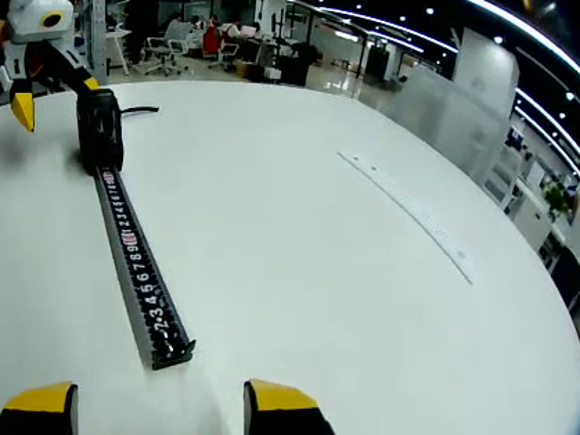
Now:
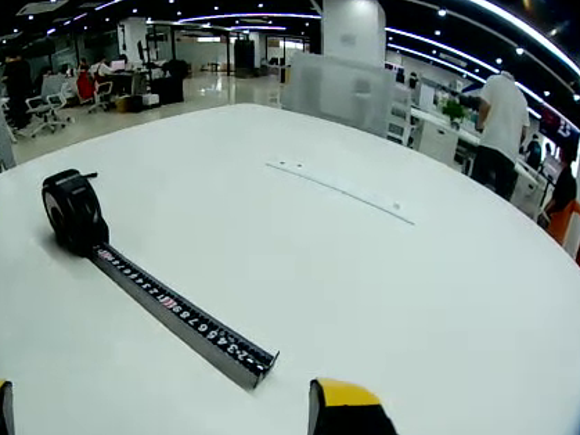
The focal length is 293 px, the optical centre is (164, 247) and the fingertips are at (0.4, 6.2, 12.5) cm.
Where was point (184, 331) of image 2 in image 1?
[123, 273]
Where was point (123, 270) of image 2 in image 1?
[112, 196]
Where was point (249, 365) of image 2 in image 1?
[159, 340]
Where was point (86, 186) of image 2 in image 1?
[111, 107]
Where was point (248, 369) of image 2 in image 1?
[152, 341]
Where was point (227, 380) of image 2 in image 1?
[134, 344]
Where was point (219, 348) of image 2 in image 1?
[141, 306]
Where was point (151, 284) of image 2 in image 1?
[127, 216]
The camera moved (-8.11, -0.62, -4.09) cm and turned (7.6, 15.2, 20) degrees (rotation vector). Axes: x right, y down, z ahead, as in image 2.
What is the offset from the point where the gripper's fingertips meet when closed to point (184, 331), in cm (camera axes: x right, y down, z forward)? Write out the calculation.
In image 1: (123, 273)
Lens distortion: small
Without the rotation = (123, 273) rotated by (-7.6, -15.2, -20) degrees = (58, 344)
Shift in x = 58 - 184 = -126 px
Pixels from centre = 58 - 164 = -106 px
Depth = (focal length * move right - pixels from centre * move ahead) / shift = (293 * (-8.11) - (-106) * (-4.09)) / (-126) = (-2376.23 - 433.54) / (-126) = -2809.77 / (-126) = 22.3 cm
Right of the camera: about 1.6 cm
Down from the camera: about 6.6 cm
Offset = (right, down, depth) - fingertips = (1.6, 6.6, 22.3) - (0.4, 6.2, 12.5) = (1.2, 0.4, 9.8) cm
Would the fingertips close on that exact spot? no
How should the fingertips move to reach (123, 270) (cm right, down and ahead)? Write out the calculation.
In image 1: (112, 196)
Lens distortion: small
Without the rotation = (112, 196) rotated by (-7.6, -15.2, -20) degrees = (19, 269)
Shift in x = 19 - 123 = -104 px
Pixels from centre = 19 - 164 = -145 px
Depth = (focal length * move right - pixels from centre * move ahead) / shift = (293 * (-8.11) - (-145) * (-4.09)) / (-104) = (-2376.23 - 593.05) / (-104) = -2969.28 / (-104) = 28.6 cm
Right of the camera = (x - centre x) * depth / focal length = (123 - 164) * 28.6 / 293 = -4.0 cm
Down from the camera = (y - centre y) * depth / focal length = (270 - 247) * 28.6 / 293 = 2.2 cm
Offset = (right, down, depth) - fingertips = (-4.0, 2.2, 28.6) - (0.4, 6.2, 12.5) = (-4.4, -4.0, 16.1) cm
Would the fingertips close on that exact spot? no
